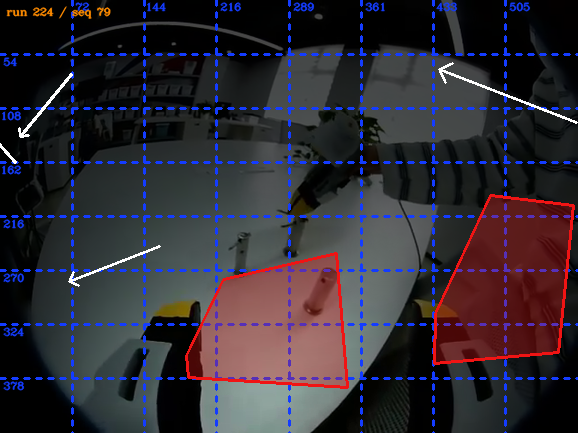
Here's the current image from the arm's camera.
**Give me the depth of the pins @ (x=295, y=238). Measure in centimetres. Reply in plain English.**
The camera's distance to the pins @ (x=295, y=238) comes out to 28.8 cm.

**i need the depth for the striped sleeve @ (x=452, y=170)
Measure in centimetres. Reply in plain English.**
The camera's distance to the striped sleeve @ (x=452, y=170) comes out to 23.1 cm.

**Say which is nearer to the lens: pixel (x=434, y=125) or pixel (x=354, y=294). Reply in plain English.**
Checking pixel (x=434, y=125) against pixel (x=354, y=294), the one with less depth is pixel (x=354, y=294).

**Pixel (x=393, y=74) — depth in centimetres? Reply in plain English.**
In this image, the depth of pixel (x=393, y=74) is roughly 189.1 cm.

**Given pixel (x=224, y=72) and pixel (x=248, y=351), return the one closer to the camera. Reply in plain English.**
Between pixel (x=224, y=72) and pixel (x=248, y=351), the one that comes first in depth is pixel (x=248, y=351).

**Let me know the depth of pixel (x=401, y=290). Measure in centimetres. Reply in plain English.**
The depth of pixel (x=401, y=290) is 29.3 cm.

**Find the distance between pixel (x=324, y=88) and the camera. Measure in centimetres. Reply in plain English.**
The camera depth at pixel (x=324, y=88) is 277.3 cm.

